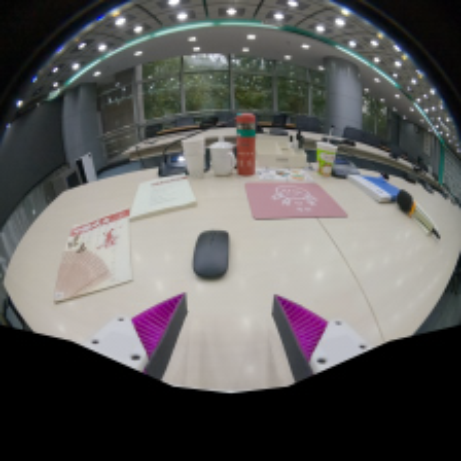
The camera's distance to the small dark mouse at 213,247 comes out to 29.4 cm.
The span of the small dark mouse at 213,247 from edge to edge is 5.3 cm.
